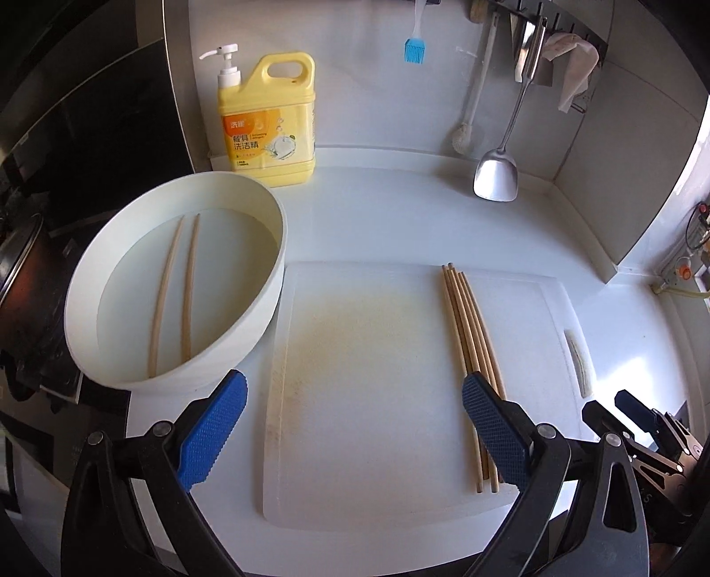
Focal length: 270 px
Work out how far the yellow dish-soap jug near (269,116) is from the camera's viewpoint. Measure in centimeters. Round it.
=> 30 cm.
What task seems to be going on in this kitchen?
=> Chopsticks are being washed in a basin of water.
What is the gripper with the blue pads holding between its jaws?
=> nothing
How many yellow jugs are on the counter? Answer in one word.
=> One
Quick check: how far is the steel spatula near (497,173) from the white brush near (466,133) in centimeters? Round it.
=> 9 cm.
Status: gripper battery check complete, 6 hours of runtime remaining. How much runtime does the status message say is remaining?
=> 6 hours
